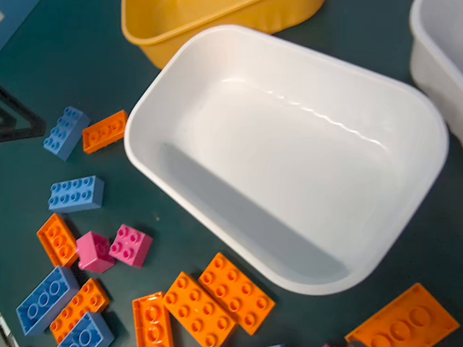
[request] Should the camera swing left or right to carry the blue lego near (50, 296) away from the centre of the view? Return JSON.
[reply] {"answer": "right"}
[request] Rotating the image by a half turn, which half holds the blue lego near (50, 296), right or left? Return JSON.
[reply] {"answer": "right"}
